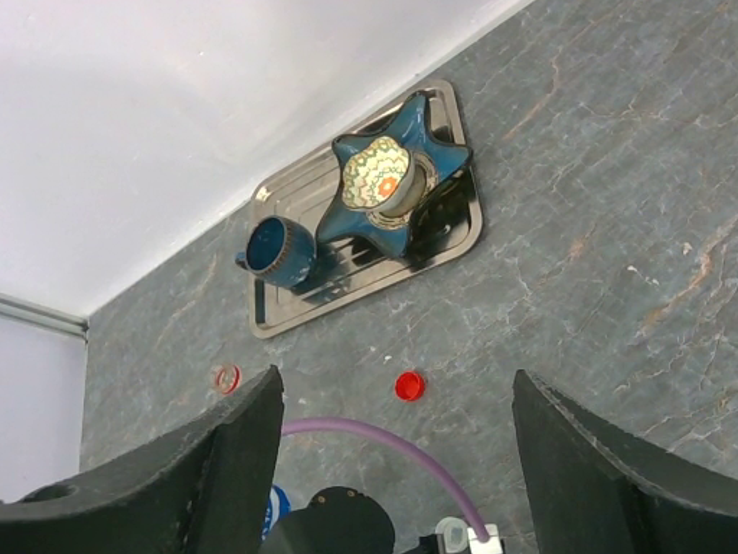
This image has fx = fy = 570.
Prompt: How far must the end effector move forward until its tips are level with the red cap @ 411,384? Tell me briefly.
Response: Something like 238 mm.

